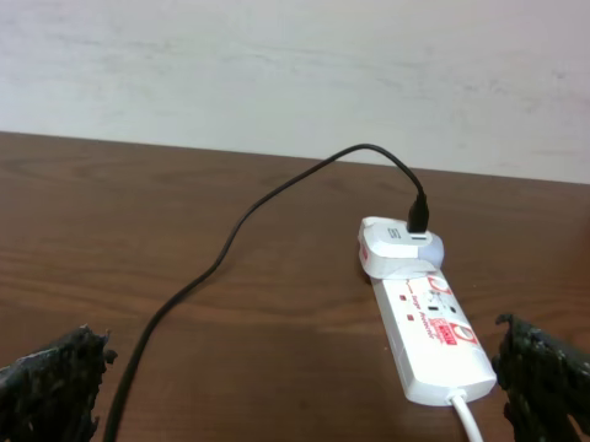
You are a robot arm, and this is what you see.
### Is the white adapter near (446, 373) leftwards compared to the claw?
no

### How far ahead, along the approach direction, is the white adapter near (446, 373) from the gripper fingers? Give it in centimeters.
13.1

